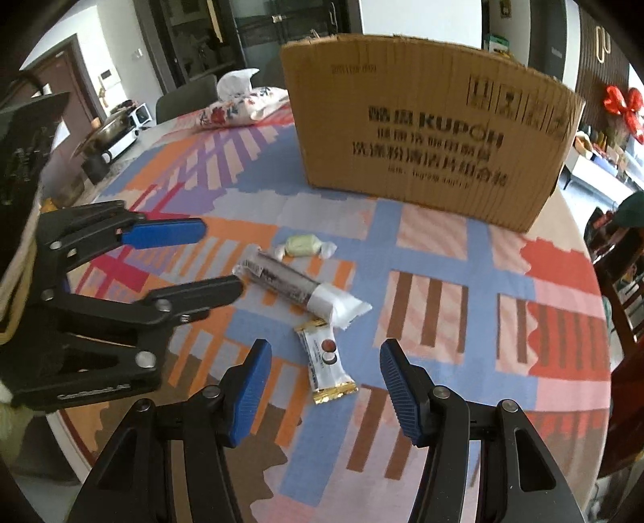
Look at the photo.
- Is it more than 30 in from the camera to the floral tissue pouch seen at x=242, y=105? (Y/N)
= N
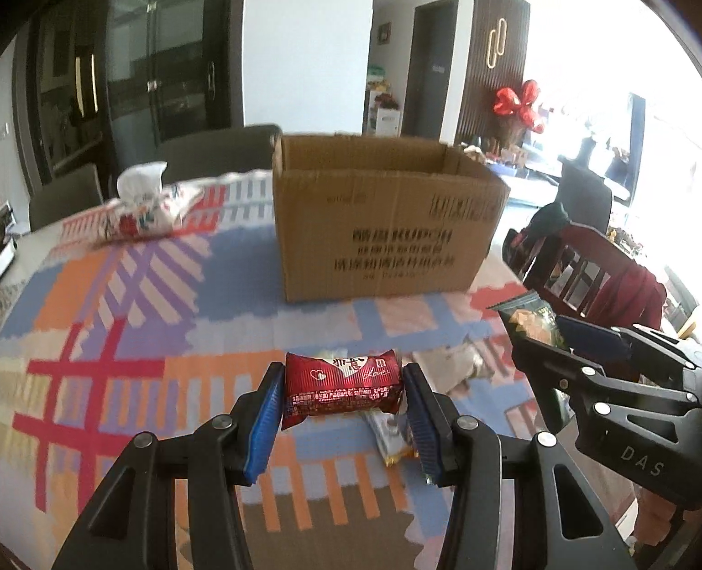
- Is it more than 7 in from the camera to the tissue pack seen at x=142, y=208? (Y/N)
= Y
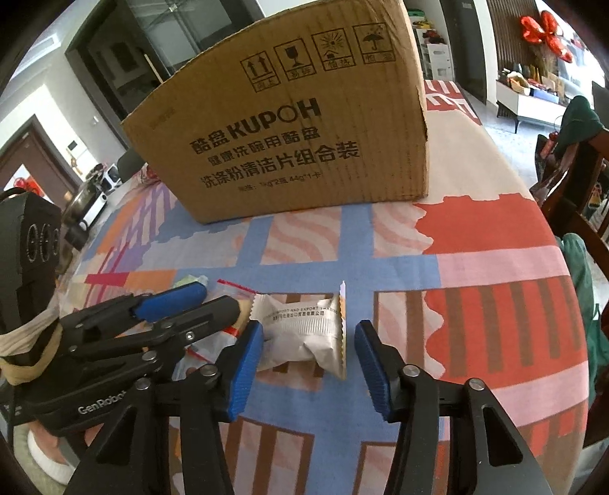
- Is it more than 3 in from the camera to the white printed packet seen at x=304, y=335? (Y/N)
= Y
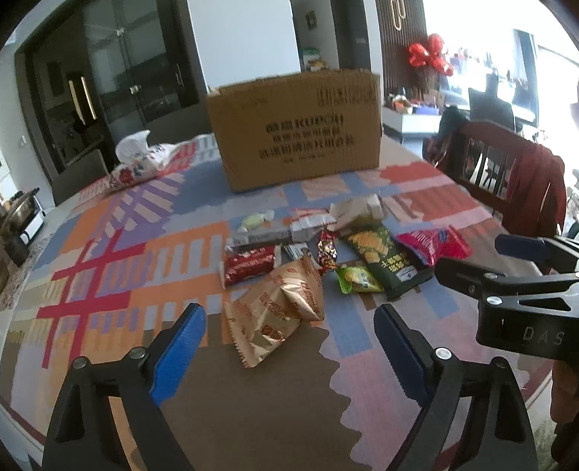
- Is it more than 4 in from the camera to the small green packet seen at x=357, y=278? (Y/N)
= Y
